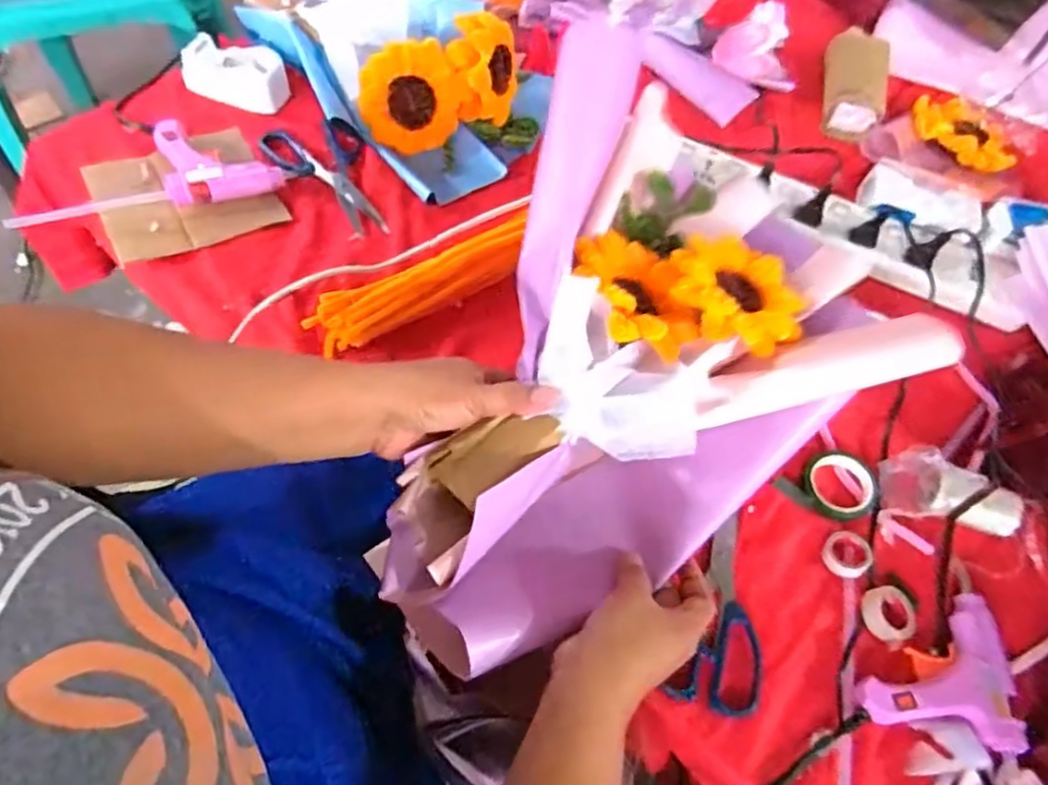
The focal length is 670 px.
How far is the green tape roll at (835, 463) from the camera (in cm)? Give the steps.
Endpoints: (779, 475), (867, 515)
Actual span ~ 7.8 cm
Span in the image = sqrt((867 - 779)**2 + (515 - 475)**2) = 97 px
Depth = focal length * actual span / span in the image = 670 * 7.8 / 97 = 53.9 cm
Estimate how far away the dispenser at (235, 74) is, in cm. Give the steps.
Endpoints: (180, 62), (290, 86)
Actual span ~ 12.0 cm
Span in the image = sqrt((290 - 180)**2 + (86 - 62)**2) = 113 px
Depth = focal length * actual span / span in the image = 670 * 12.0 / 113 = 71.2 cm
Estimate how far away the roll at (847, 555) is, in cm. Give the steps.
Endpoints: (820, 556), (873, 556)
Actual span ~ 4.1 cm
Span in the image = 873 - 820 = 53 px
Depth = focal length * actual span / span in the image = 670 * 4.1 / 53 = 51.8 cm
